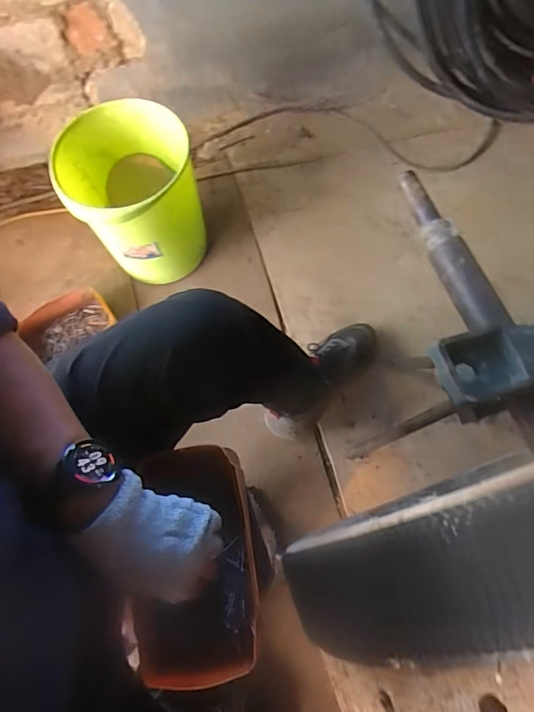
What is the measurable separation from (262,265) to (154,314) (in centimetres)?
54.8

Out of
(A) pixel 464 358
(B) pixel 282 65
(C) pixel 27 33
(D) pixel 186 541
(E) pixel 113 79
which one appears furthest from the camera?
(B) pixel 282 65

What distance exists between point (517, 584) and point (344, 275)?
83.7 cm

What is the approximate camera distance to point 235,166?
3.619ft

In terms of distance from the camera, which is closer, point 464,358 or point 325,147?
point 464,358

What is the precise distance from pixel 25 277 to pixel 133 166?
0.353 metres

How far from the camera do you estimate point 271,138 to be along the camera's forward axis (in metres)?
1.126

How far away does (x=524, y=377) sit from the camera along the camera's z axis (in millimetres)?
455

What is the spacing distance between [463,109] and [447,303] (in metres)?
0.501

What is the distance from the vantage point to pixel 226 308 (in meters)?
0.543

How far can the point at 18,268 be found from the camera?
103.6 centimetres

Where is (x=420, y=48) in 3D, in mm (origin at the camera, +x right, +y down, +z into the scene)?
(331, -664, 1022)

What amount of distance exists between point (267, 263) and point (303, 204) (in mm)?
166

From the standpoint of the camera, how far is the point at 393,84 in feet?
3.636

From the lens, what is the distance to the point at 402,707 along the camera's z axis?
0.309m

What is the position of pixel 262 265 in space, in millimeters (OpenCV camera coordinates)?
(-10, -196, 1027)

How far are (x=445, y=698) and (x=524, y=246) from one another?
0.989m

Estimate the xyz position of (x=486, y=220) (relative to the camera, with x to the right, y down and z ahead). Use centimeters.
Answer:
(48.9, -30.2, 105.3)

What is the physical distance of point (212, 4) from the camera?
834mm

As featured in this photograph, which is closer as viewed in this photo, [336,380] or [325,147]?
[336,380]

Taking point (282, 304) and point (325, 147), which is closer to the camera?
point (282, 304)

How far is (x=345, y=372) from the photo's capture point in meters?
0.882

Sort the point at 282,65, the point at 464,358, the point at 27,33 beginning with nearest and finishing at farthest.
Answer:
the point at 464,358 < the point at 27,33 < the point at 282,65
